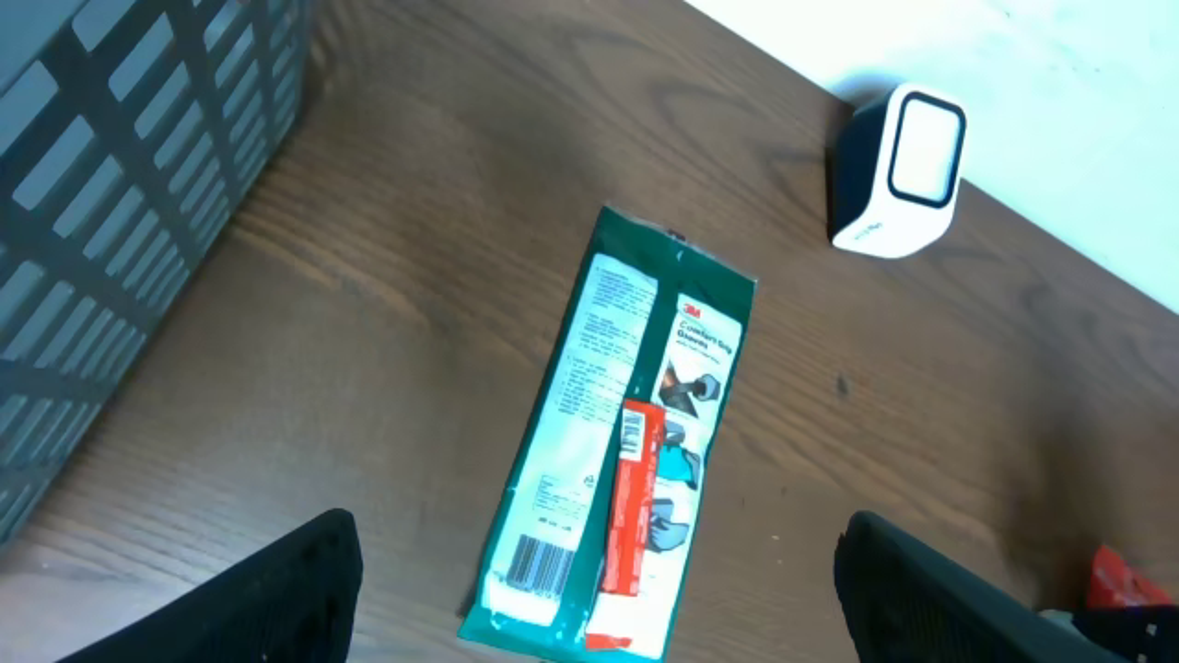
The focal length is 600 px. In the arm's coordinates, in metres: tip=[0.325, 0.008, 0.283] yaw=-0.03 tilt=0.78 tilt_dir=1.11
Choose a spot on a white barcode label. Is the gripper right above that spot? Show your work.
White barcode label: pixel (542, 560)
Where the gripper would land: (404, 492)
Gap right in the image ~ 0.084 m
Gap up in the image ~ -0.039 m
Image right, in the arm's axes = (cos(yaw), sin(yaw)) = (cos(-0.03), sin(-0.03)) = (1.000, -0.030)
Image up, in the arm's axes = (-sin(yaw), cos(yaw)) = (0.030, 1.000)
Move = gap right * image right + gap up * image up = 0.084 * (1.000, -0.030) + (-0.039) * (0.030, 1.000) = (0.083, -0.042) m
Goal = tip + move = (0.325, 0.008) + (0.083, -0.042) = (0.408, -0.034) m
Length of the move = sqrt(0.083**2 + (-0.042)**2) = 0.093 m
Lined up (within 0.02 m)? 0.093 >= 0.02, so no
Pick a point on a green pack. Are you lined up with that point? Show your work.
Green pack: pixel (660, 304)
Where the gripper would land: (404, 492)
Gap right in the image ~ 0.166 m
Gap up in the image ~ 0.134 m
Image right, in the arm's axes = (cos(yaw), sin(yaw)) = (cos(-0.03), sin(-0.03)) = (1.000, -0.030)
Image up, in the arm's axes = (-sin(yaw), cos(yaw)) = (0.030, 1.000)
Move = gap right * image right + gap up * image up = 0.166 * (1.000, -0.030) + 0.134 * (0.030, 1.000) = (0.170, 0.129) m
Goal = tip + move = (0.325, 0.008) + (0.170, 0.129) = (0.495, 0.137) m
Length of the move = sqrt(0.170**2 + 0.129**2) = 0.213 m
Lined up (within 0.02 m)? 0.213 >= 0.02, so no
